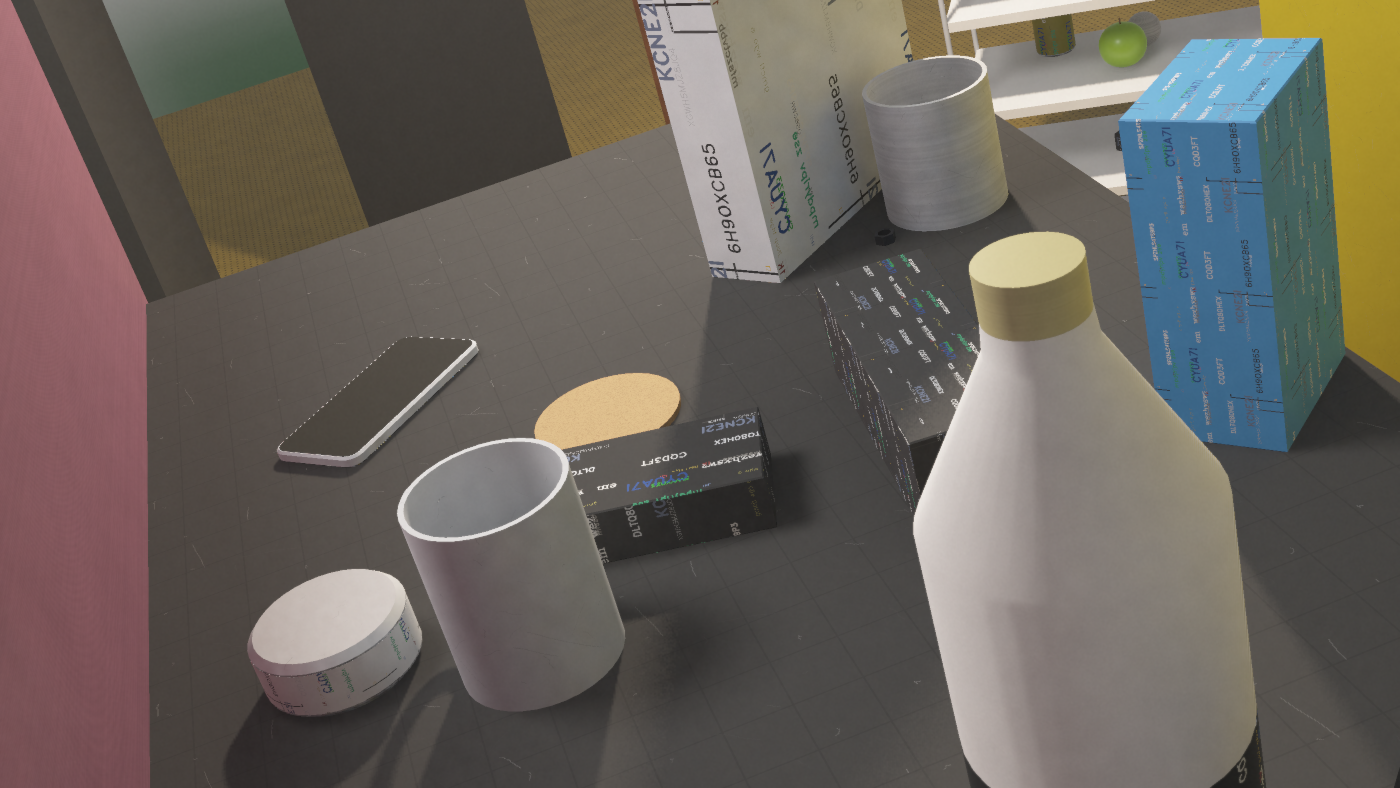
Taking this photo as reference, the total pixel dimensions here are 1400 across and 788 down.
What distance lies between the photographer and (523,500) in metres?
0.888

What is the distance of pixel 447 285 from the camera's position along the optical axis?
4.305 feet

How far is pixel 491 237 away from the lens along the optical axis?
1371mm

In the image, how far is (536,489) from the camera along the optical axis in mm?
881

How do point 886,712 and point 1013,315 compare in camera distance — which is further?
point 886,712

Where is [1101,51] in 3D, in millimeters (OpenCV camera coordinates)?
(651, -555, 2843)

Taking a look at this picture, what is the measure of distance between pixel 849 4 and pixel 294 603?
0.570 metres

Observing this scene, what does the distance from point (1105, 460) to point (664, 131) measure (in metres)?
1.060

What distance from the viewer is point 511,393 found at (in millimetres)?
1139

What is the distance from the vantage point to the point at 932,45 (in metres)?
4.119

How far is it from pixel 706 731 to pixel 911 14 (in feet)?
12.258

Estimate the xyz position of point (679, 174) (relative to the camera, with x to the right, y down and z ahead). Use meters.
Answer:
(-0.016, -0.174, 1.387)

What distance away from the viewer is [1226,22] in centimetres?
291.3

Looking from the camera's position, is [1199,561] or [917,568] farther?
[917,568]

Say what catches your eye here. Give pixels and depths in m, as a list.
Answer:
- box [1237,236]: 0.828 m
- coaster [609,410]: 1.079 m

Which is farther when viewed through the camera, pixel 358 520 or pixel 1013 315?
pixel 358 520

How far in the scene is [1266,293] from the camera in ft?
2.744

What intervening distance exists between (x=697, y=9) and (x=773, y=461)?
29.8 cm
